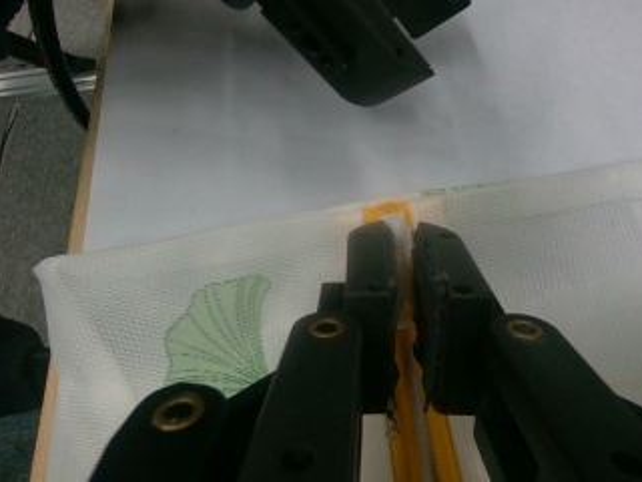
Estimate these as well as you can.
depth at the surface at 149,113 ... 16.2 centimetres
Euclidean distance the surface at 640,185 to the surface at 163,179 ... 15.1 centimetres
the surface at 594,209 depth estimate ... 12.4 centimetres
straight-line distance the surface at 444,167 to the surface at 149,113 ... 10.6 centimetres
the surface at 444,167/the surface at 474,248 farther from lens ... The surface at 444,167
